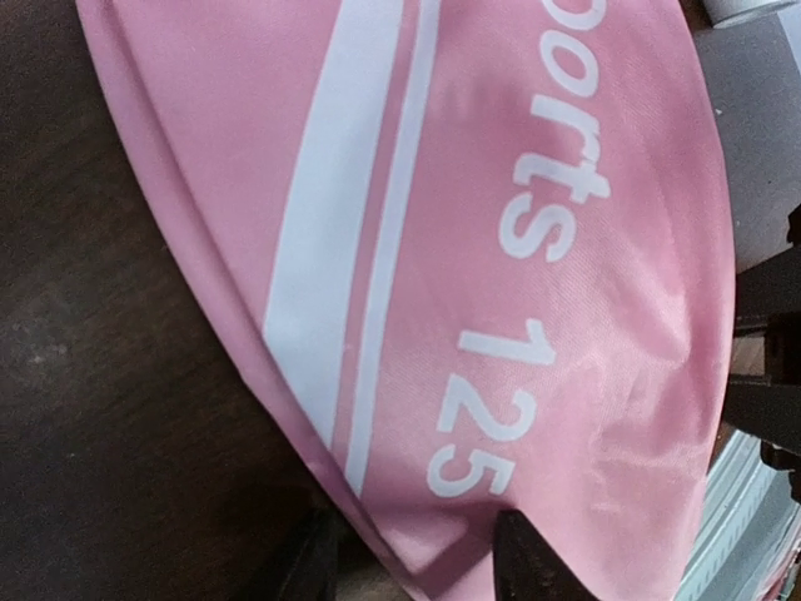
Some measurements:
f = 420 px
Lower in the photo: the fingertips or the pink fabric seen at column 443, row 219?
The fingertips.
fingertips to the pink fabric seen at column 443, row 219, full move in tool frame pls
Right by 0.005 m, up by 0.069 m, forward by 0.023 m.
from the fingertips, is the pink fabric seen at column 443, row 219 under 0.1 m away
Yes.
